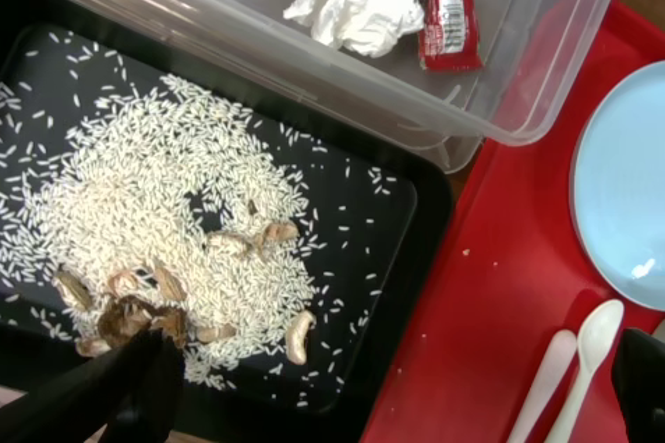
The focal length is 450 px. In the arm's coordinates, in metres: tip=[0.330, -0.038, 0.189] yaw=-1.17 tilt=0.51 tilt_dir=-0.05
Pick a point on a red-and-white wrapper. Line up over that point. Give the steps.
Red-and-white wrapper: pixel (448, 34)
Spot straight below the gripper: (321, 245)
Gap right in the picture ≈ 0.073 m
Gap up in the picture ≈ 0.132 m
Picture right, in the arm's axes = (cos(yaw), sin(yaw)) = (cos(-1.17), sin(-1.17)) = (0.390, -0.921)
Picture up, in the arm's axes = (-sin(yaw), cos(yaw)) = (0.921, 0.390)
Move = gap right · picture right + gap up · picture up = 0.073 · (0.390, -0.921) + 0.132 · (0.921, 0.390) = (0.150, -0.016) m
Goal = tip + move = (0.330, -0.038) + (0.150, -0.016) = (0.480, -0.054) m
Distance to move = √(0.150² + (-0.016)²) = 0.151 m
Lined up to begin with (within 0.02 m)? 0.151 ≥ 0.02, so no
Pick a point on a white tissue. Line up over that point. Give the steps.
White tissue: pixel (358, 6)
Spot straight below the gripper: (321, 245)
Gap right in the picture ≈ 0.017 m
Gap up in the picture ≈ 0.142 m
Picture right, in the arm's axes = (cos(yaw), sin(yaw)) = (cos(-1.17), sin(-1.17)) = (0.390, -0.921)
Picture up, in the arm's axes = (-sin(yaw), cos(yaw)) = (0.921, 0.390)
Move = gap right · picture right + gap up · picture up = 0.017 · (0.390, -0.921) + 0.142 · (0.921, 0.390) = (0.137, 0.040) m
Goal = tip + move = (0.330, -0.038) + (0.137, 0.040) = (0.467, 0.002) m
Distance to move = √(0.137² + 0.040²) = 0.143 m
Lined up to begin with (within 0.02 m)? 0.143 ≥ 0.02, so no
